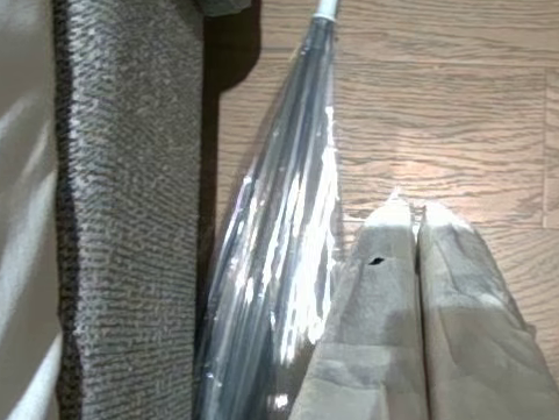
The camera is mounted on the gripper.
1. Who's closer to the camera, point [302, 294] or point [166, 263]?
Point [166, 263]
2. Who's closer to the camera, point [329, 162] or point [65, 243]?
Point [65, 243]
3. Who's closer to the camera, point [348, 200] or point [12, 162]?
Point [12, 162]
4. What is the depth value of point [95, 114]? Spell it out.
Twelve inches
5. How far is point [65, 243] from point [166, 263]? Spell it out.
Five inches
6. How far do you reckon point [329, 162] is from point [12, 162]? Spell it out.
Fourteen inches
